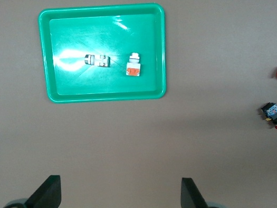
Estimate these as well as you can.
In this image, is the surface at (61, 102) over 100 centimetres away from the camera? No
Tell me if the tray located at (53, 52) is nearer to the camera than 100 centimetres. Yes
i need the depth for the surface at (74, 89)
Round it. 60 centimetres
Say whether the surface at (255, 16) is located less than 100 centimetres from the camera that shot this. Yes
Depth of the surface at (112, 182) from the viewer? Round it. 64 centimetres
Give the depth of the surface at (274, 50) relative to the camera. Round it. 59 centimetres
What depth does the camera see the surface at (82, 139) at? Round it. 62 centimetres
